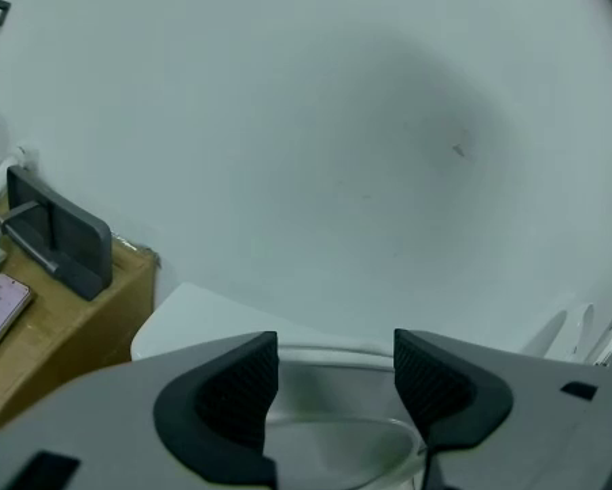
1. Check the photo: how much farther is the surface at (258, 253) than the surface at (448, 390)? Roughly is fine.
30 centimeters.
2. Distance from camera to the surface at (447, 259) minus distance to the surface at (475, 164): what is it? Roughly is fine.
7 centimeters.
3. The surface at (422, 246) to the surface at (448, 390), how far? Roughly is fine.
33 centimeters.
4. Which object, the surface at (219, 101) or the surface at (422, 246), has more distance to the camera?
The surface at (422, 246).
